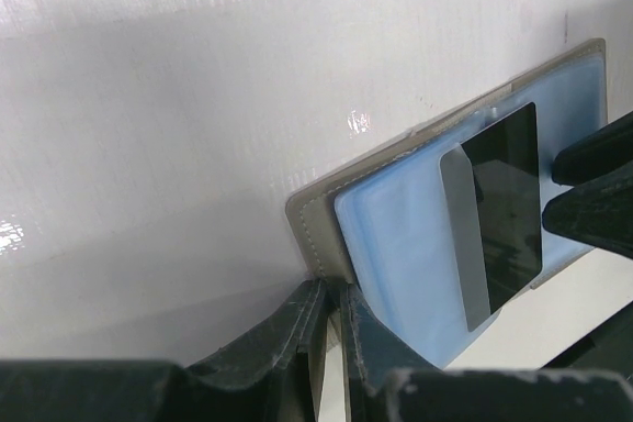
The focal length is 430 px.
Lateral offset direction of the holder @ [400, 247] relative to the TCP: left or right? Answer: Right
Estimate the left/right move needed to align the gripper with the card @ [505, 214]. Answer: Right 7.0 cm
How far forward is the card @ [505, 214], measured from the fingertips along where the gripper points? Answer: 3.9 cm
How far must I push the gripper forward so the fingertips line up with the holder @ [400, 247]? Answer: 1.2 cm
